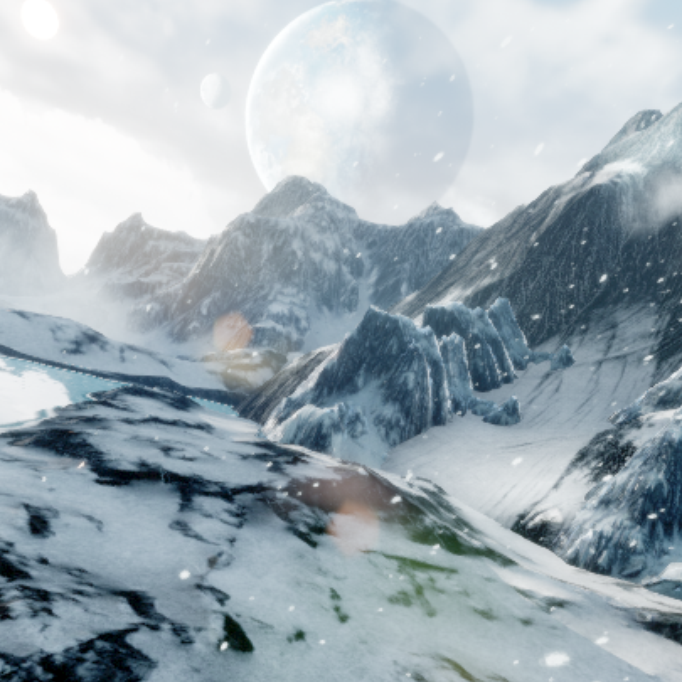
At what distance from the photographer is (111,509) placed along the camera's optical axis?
8932mm

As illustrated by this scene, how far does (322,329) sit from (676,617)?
187 feet

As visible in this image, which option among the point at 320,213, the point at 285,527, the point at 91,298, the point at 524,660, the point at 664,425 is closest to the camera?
the point at 524,660

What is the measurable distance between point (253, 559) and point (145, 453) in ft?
16.5

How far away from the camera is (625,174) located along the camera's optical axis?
4804 cm

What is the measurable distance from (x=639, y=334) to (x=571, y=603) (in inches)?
1141

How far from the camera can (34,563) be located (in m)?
5.75

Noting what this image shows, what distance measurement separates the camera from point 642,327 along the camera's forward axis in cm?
3631

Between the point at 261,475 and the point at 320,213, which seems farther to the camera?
the point at 320,213

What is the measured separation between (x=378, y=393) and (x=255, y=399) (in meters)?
9.70

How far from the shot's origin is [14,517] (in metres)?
7.01

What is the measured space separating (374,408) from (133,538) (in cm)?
1787

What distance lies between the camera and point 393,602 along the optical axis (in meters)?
8.42

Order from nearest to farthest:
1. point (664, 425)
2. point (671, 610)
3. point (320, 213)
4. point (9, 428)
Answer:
point (671, 610)
point (9, 428)
point (664, 425)
point (320, 213)

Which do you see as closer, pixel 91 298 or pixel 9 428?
pixel 9 428

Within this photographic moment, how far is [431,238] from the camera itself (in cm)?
7918

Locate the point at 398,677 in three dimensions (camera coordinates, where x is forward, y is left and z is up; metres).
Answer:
(6.09, -0.69, -4.05)

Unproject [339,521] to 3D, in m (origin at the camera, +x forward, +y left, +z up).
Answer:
(11.29, 0.05, -3.91)

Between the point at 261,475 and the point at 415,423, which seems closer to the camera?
the point at 261,475

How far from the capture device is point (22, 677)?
3573 millimetres

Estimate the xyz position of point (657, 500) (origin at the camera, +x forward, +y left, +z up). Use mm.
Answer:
(16857, -9485, -4928)

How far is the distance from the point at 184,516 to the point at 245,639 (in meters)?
4.08

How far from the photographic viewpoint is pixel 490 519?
1820cm
